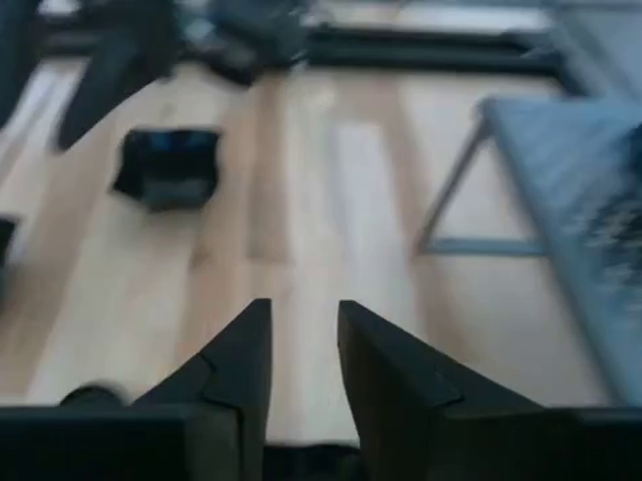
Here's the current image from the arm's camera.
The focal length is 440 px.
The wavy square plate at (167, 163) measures 8.3 cm across.
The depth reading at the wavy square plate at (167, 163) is 38.0 cm.
